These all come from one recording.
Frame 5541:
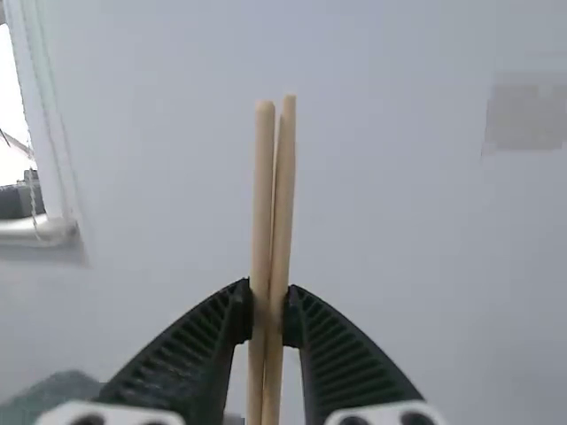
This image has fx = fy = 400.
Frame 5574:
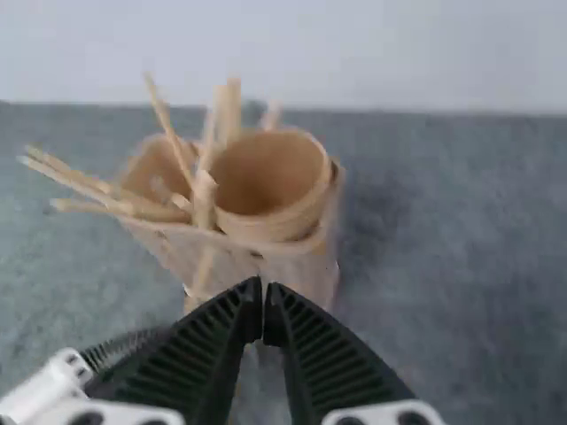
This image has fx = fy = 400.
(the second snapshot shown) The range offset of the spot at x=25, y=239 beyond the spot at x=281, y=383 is 16.8 cm.
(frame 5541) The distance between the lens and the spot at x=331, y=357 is 9.1 cm.
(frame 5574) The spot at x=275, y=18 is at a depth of 45.6 cm.
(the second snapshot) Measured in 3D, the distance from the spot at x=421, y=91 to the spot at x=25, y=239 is 52.2 cm.
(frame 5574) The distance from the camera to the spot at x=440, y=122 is 45.1 cm.
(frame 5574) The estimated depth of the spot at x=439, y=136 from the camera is 44.1 cm.
